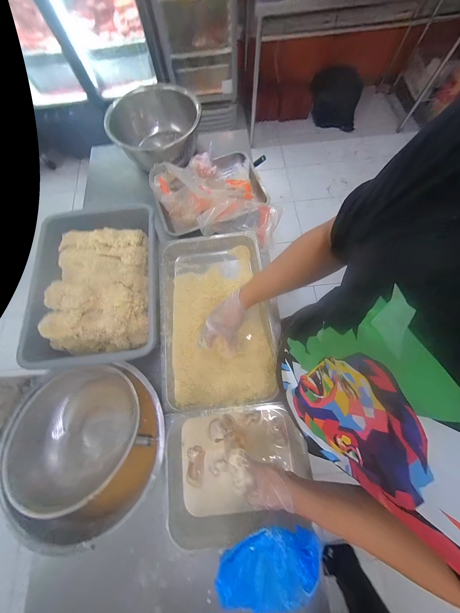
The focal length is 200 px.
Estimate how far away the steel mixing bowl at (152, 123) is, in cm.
79.2
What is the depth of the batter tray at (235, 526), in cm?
47.5
